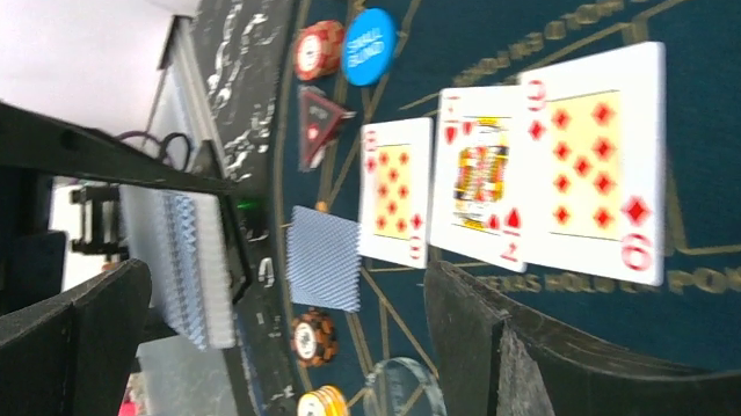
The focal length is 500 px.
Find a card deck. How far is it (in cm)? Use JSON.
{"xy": [478, 176], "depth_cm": 25.9}
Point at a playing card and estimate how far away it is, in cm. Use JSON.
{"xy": [594, 221], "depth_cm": 20.5}
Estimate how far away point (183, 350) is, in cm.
67.8
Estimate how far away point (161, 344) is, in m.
0.774
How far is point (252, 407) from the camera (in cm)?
49.2
